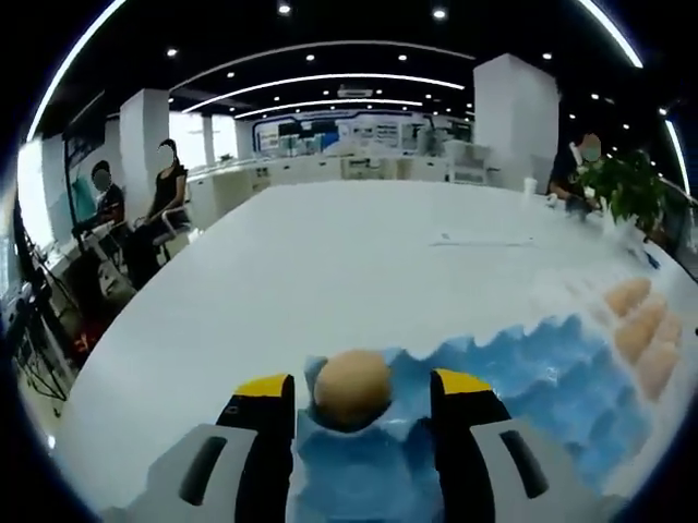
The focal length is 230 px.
[request] Tell me the distance from the camera to the spot at pixel column 329, row 116. (Unit: cm) A rough figure will do. Don't use digits.
[reply] Four hundred eighty centimetres.
[request] Can you tell how far the spot at pixel column 507, row 345 is from the camera in cm? A rough figure will do. Don't use digits.
[reply] Thirteen centimetres.
[request] Which is the more faraway one, the spot at pixel column 284, row 364 or the spot at pixel column 405, row 234?
[reply] The spot at pixel column 405, row 234.
[request] So how far is the spot at pixel column 329, row 116 from the spot at pixel column 284, row 364 in cm? A rough figure will do. Don't use digits.
[reply] Six hundred one centimetres.
